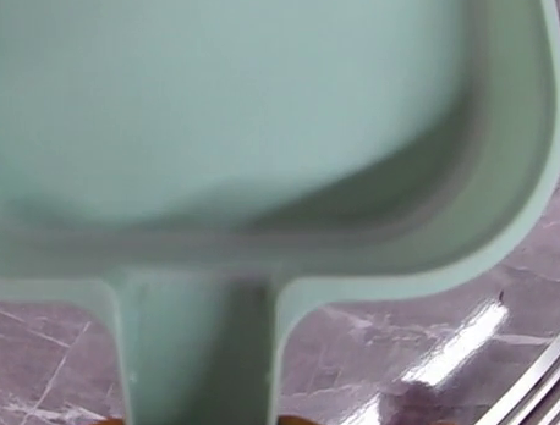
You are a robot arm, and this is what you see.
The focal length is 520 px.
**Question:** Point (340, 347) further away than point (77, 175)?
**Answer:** yes

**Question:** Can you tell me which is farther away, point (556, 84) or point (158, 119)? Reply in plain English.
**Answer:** Looks like point (158, 119).

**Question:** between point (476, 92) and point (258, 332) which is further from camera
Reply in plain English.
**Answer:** Probably point (476, 92).

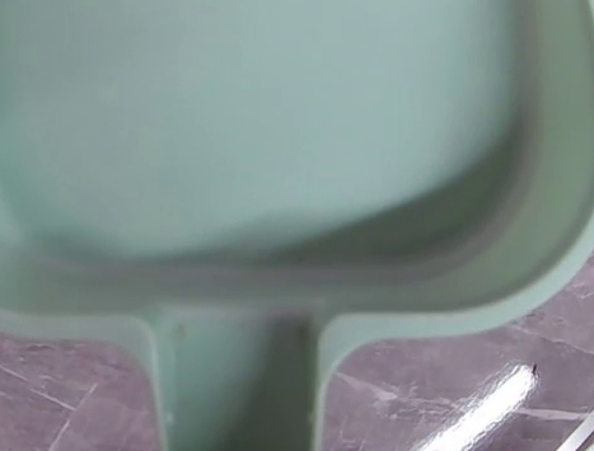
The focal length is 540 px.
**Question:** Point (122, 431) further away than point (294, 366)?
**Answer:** yes

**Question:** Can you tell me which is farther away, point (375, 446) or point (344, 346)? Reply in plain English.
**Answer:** Looks like point (375, 446).

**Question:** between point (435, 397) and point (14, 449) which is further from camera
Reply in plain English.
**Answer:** Probably point (435, 397).

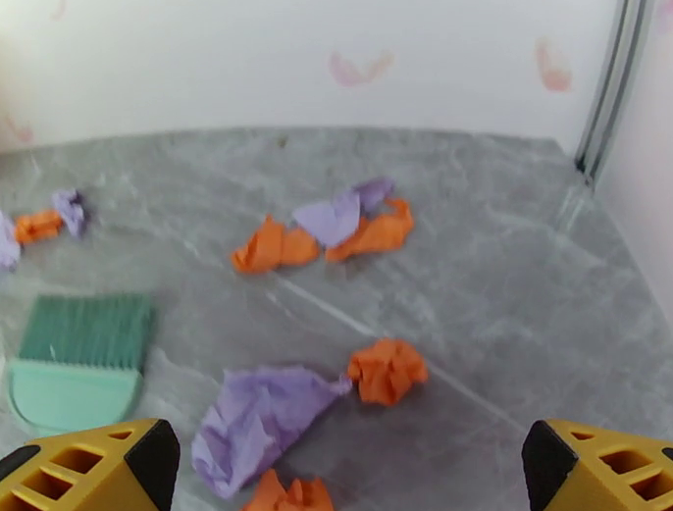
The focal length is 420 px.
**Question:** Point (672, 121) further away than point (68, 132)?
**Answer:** no

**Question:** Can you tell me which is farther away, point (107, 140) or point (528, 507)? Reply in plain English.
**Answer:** Looks like point (107, 140).

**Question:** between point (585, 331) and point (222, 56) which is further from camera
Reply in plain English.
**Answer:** Probably point (222, 56).

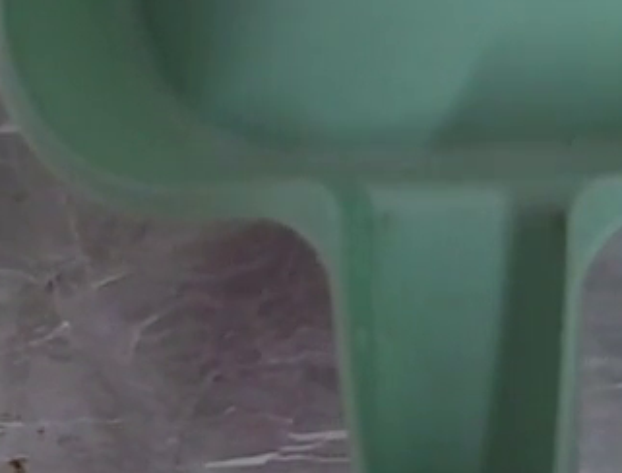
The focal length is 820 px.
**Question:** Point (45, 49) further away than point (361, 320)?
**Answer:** yes

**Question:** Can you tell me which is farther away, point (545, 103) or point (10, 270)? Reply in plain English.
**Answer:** Looks like point (10, 270).

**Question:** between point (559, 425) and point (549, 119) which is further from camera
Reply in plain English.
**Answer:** Probably point (549, 119).

